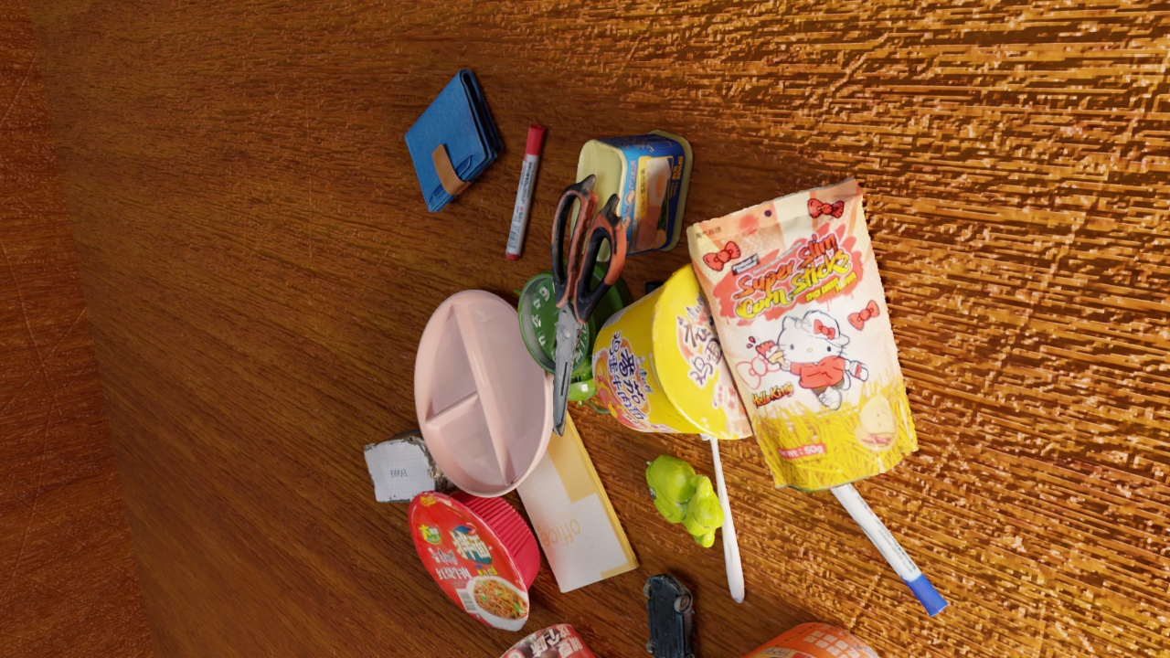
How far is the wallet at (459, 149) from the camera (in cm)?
90.7
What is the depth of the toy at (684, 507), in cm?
76.3
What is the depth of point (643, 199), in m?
0.67
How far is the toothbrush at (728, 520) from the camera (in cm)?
75.0
